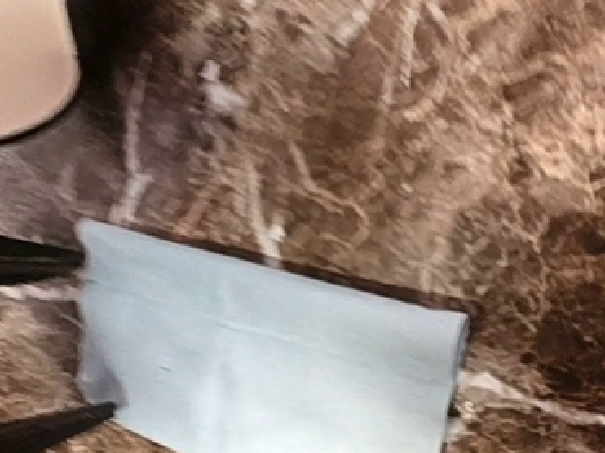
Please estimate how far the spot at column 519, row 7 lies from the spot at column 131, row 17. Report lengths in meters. 0.134 m or so.
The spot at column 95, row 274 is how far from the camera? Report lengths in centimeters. Maybe 19.2 cm.
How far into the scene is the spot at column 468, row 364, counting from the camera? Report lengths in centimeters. Maybe 12.8 cm.
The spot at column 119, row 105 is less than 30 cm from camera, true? yes
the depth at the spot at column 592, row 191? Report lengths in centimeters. The depth is 11.4 cm.
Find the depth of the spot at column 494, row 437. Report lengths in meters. Roughly 0.124 m.
